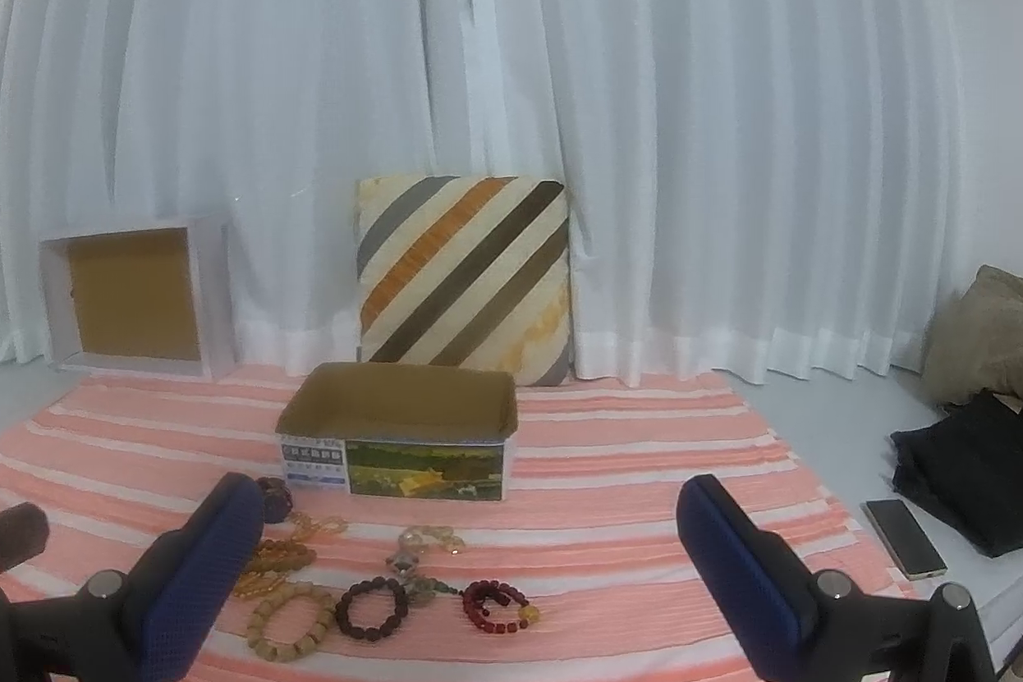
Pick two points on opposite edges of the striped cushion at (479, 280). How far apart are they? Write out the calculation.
Physical span ≈ 37.4 cm
Endpoints: (360, 280), (567, 280)
Span in the image = 567 − 360 = 207 px
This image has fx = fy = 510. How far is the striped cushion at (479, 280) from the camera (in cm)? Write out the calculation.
Depth = focal length × physical span ÷ span in the image = 510 × 37.4 ÷ 207 = 92.1 cm
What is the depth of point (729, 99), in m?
0.810
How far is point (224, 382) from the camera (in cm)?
87.1
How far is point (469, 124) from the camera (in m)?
0.889
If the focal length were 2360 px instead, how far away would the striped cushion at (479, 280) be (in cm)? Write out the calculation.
Depth = focal length × physical span ÷ span in the image = 2360 × 37.4 ÷ 207 = 426.4 cm
